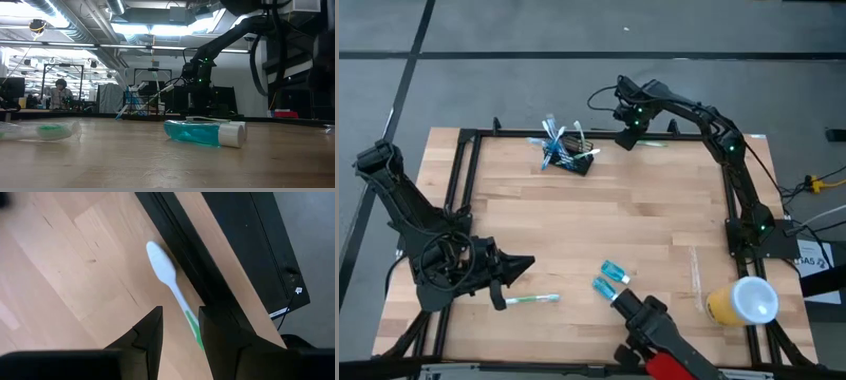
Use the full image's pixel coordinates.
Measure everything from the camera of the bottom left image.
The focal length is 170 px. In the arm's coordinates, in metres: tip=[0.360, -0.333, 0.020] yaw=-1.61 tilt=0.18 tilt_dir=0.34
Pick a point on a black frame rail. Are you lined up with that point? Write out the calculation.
Black frame rail: at (196, 265)
Spot straight below the gripper: (182, 303)
Gap right in the image ≈ 0.009 m
Gap up in the image ≈ 0.030 m
Image right, in the arm's axes = (cos(yaw), sin(yaw)) = (cos(-1.61), sin(-1.61)) = (-0.039, -0.999)
Image up, in the arm's axes = (-sin(yaw), cos(yaw)) = (0.999, -0.039)
Move = gap right * image right + gap up * image up = 0.009 * (-0.039, -0.999) + 0.030 * (0.999, -0.039) = (0.030, -0.010) m
Target = tip + move = (0.360, -0.333) + (0.030, -0.010) = (0.390, -0.343) m
Distance to move = sqrt(0.030^2 + (-0.010)^2) = 0.032 m
Lined up (within 0.02 m)? 0.032 >= 0.02, so no
